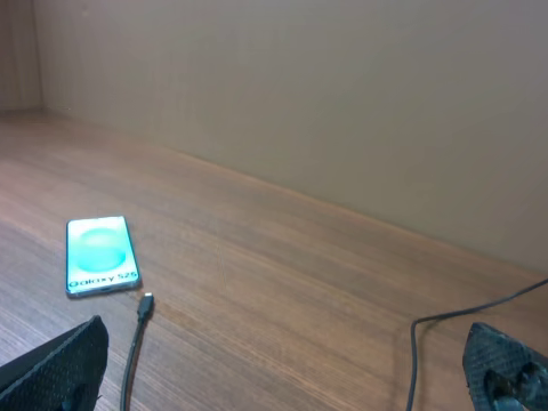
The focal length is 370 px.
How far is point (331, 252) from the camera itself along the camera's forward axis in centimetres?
50.7

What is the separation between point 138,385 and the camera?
0.29 metres

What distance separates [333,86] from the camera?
1.949 ft

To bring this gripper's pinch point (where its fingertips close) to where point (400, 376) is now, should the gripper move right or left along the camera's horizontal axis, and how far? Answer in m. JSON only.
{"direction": "right", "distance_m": 0.111}

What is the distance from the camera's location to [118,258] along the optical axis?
0.42 m

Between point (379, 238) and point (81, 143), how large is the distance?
0.61 m

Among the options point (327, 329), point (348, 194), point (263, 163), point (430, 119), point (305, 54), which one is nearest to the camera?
point (327, 329)

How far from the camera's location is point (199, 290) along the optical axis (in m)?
0.40

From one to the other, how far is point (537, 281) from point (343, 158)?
340 millimetres

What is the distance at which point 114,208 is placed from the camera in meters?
0.53

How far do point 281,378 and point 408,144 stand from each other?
405 millimetres

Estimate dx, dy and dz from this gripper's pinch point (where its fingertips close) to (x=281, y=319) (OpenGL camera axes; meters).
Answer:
(0.005, -0.081, -0.281)

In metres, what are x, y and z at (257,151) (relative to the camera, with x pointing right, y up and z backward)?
(-0.031, 0.103, -0.705)

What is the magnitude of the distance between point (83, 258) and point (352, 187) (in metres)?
0.42

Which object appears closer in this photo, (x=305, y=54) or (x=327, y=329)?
(x=327, y=329)

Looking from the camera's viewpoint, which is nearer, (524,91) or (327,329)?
(327,329)

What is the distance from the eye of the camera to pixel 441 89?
52.0 cm

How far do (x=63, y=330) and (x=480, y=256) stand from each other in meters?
0.55

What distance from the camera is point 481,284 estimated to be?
0.48m

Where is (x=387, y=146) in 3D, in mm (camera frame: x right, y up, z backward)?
(181, 94, -583)

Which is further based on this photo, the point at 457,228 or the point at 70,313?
the point at 457,228

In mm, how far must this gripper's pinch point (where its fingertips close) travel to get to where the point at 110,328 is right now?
293

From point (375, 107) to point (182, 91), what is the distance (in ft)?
1.28

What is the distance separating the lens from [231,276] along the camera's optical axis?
429 mm

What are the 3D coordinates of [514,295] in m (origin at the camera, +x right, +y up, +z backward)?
(0.315, -0.117, -0.470)

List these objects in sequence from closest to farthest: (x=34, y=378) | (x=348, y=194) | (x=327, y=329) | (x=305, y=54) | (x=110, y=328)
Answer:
(x=34, y=378)
(x=110, y=328)
(x=327, y=329)
(x=305, y=54)
(x=348, y=194)

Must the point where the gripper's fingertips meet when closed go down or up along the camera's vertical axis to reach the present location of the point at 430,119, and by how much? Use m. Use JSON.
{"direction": "up", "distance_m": 0.162}
